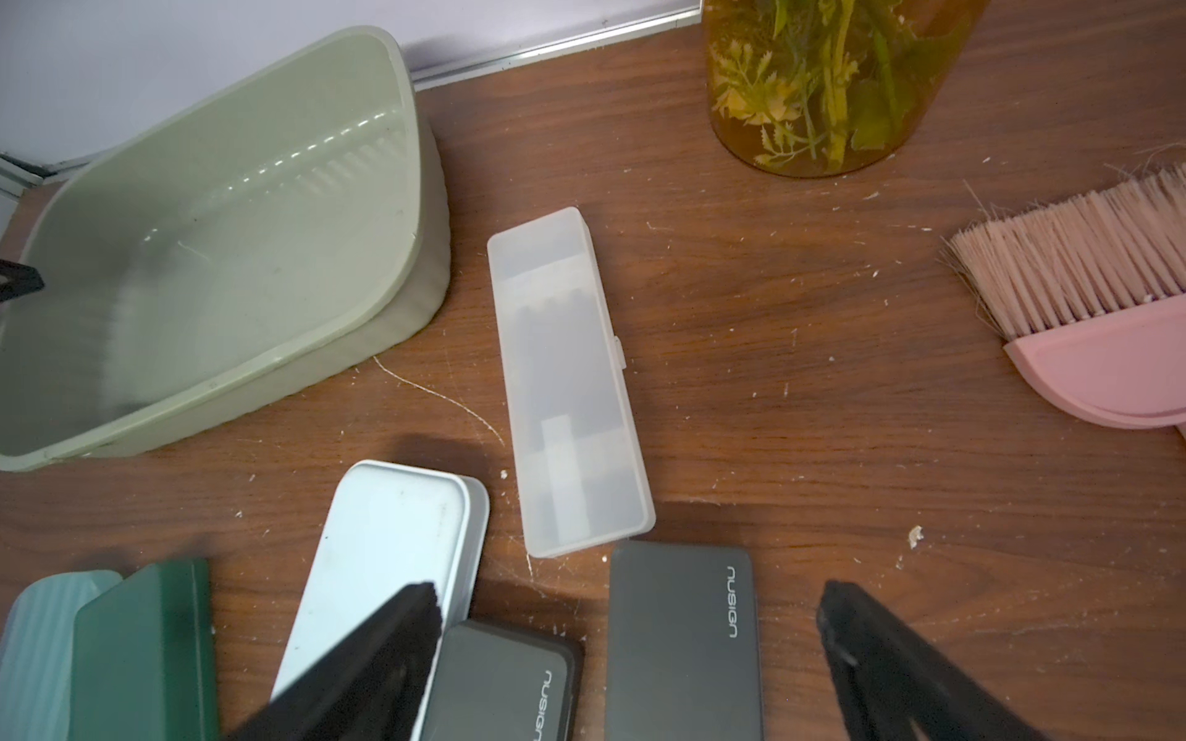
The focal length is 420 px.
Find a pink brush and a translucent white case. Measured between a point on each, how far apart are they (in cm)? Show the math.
Pink brush: at (1091, 321), depth ~ 20.3 cm
Translucent white case: at (567, 385), depth ~ 24.6 cm
Offset in the image plane ~ 26.3 cm
Depth offset = 24.6 - 20.3 = 4.3 cm
Total distance = sqrt(offset in the image plane**2 + depth offset**2) = sqrt(26.3**2 + 4.3**2) = 26.6 cm
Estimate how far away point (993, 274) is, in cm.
22.1
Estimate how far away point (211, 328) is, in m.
0.349
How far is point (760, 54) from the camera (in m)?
0.223
